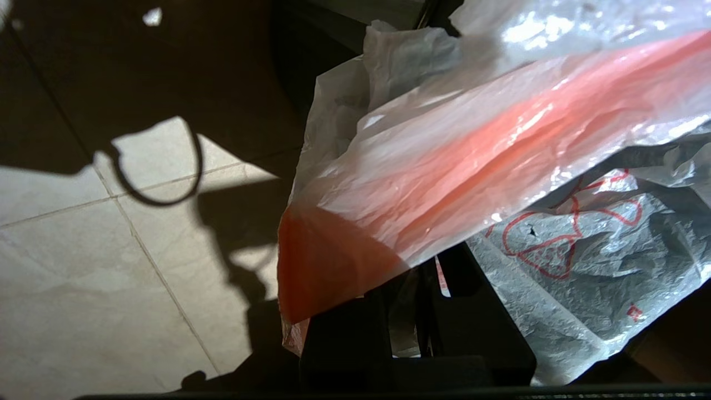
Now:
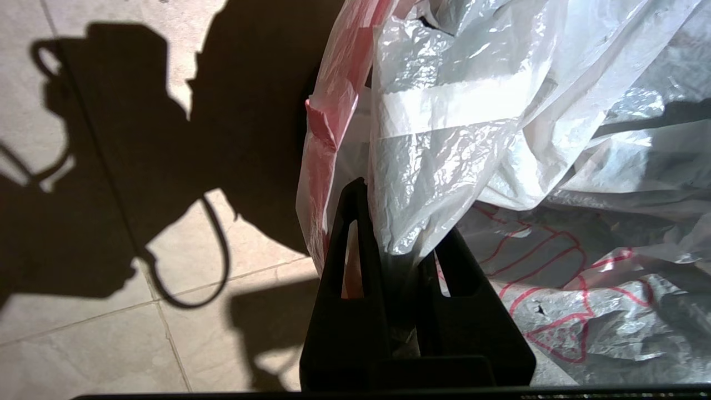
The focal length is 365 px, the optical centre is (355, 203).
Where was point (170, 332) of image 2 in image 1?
[135, 230]
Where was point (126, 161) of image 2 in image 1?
[42, 30]
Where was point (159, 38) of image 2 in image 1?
out of view
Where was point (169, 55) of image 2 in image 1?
out of view
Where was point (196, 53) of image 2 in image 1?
out of view
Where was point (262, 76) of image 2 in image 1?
out of view
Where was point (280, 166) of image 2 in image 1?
[241, 44]
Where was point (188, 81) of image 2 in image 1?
out of view
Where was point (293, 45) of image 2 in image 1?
out of view
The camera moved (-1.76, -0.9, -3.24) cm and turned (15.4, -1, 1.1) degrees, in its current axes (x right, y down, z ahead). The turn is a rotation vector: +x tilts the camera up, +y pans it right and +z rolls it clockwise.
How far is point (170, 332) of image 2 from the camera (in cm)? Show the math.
Match in image 1: (135, 230)
Lens distortion: small
Corrected for the turn = (135, 230) rotated by (-15.4, 1, -1.1) degrees = (132, 337)
Parallax in x = 132 − 170 = -38 px
Pixels from centre = 132 − 355 = -223 px
Depth = (focal length × move right − pixels from centre × move ahead) ÷ parallax = (365 × (-1.76) − (-223) × (-3.24)) ÷ (-38) = (-642.4 − 722.52) ÷ (-38) = -1364.92 ÷ (-38) = 35.9 cm
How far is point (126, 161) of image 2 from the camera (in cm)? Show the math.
Match in image 1: (42, 30)
Lens distortion: small
Corrected for the turn = (42, 30) rotated by (-15.4, 1, -1.1) degrees = (75, 146)
Parallax in x = 75 − 126 = -51 px
Pixels from centre = 75 − 355 = -280 px
Depth = (focal length × move right − pixels from centre × move ahead) ÷ parallax = (365 × (-1.76) − (-280) × (-3.24)) ÷ (-51) = (-642.4 − 907.2) ÷ (-51) = -1549.6 ÷ (-51) = 30.4 cm
